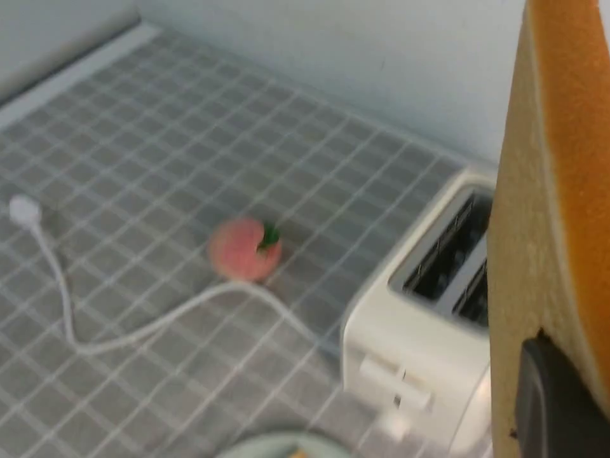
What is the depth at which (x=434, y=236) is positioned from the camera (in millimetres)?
452

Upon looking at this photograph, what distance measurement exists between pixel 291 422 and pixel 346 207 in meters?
0.268

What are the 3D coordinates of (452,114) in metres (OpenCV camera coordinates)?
(0.184, -0.143, 0.710)

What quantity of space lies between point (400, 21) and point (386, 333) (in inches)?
16.01

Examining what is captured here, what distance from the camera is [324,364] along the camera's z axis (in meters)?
0.574

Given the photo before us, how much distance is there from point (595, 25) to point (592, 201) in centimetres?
3.8

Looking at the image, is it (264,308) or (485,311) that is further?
(264,308)

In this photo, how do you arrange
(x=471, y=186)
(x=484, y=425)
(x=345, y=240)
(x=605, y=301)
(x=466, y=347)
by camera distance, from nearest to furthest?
1. (x=605, y=301)
2. (x=466, y=347)
3. (x=484, y=425)
4. (x=471, y=186)
5. (x=345, y=240)

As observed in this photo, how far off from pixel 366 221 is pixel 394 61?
0.669 ft

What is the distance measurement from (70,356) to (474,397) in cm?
42.8

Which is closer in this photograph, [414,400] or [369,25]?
[414,400]

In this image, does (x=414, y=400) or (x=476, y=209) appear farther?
(x=476, y=209)

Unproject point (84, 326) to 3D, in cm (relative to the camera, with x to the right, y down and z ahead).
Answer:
(-23.4, 10.4, 63.9)

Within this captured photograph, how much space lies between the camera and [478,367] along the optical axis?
0.378 meters

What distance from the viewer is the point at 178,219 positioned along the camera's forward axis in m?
0.720

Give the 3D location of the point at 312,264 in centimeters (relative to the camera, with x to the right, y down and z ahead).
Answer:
(0.9, 4.1, 65.1)

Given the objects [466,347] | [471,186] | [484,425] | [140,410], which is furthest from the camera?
[140,410]

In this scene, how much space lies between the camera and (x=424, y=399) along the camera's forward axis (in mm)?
393

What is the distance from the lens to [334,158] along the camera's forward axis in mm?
754

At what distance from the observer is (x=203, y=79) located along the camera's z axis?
35.11 inches

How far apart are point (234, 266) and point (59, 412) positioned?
0.216 metres

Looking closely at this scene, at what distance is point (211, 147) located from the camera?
31.24 inches

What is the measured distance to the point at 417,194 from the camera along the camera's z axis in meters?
0.700
